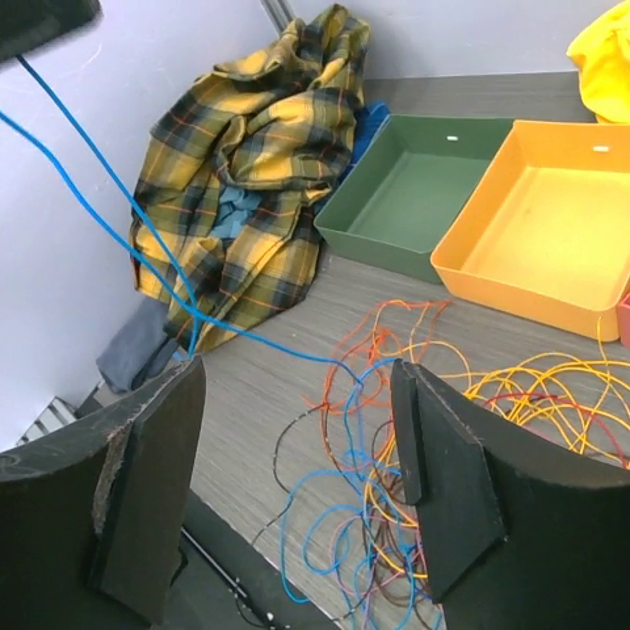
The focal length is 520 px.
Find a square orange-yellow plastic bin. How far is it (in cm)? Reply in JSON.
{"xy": [558, 230], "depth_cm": 53.3}
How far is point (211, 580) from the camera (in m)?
0.51
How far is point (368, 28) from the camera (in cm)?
74.1
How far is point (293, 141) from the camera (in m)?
0.66
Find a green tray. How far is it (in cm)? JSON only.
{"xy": [391, 210], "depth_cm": 68.0}
